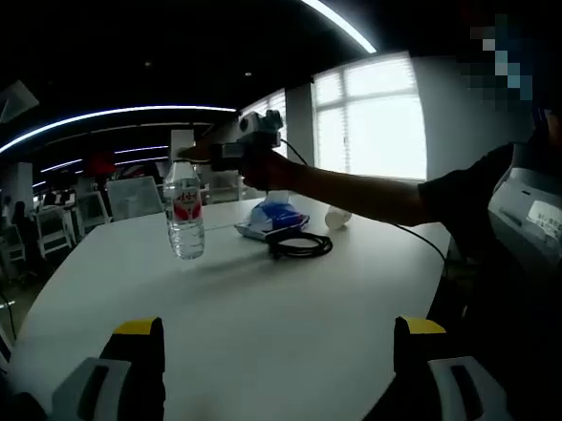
Comparing how far the surface at <383, 109> and the surface at <192, 301> are from the camera, the farther is the surface at <383, 109>.
Comparing how far the surface at <153, 275> and the surface at <280, 105> are from the camera, the farther is the surface at <280, 105>.
Comparing how far the surface at <264, 208> and the surface at <234, 370> are from the camera, the farther is the surface at <264, 208>.
